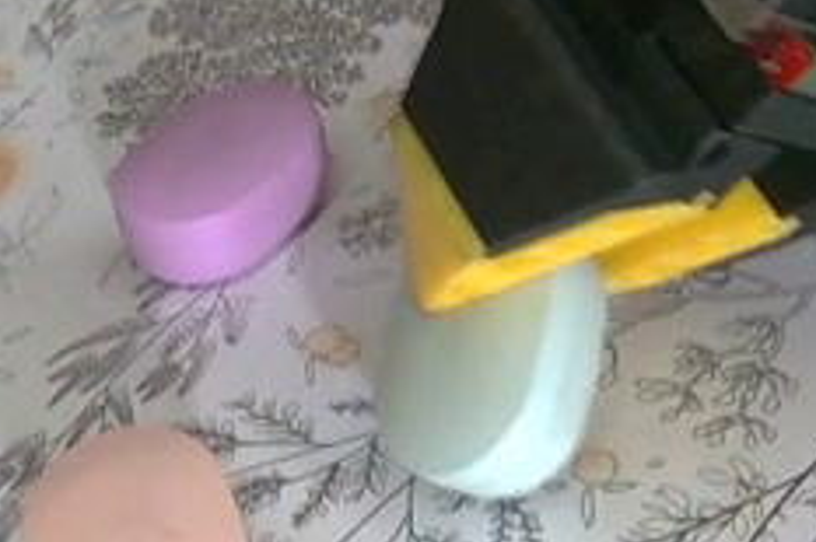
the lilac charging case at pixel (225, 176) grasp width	58 millimeters.
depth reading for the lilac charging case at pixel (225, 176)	325 millimeters.
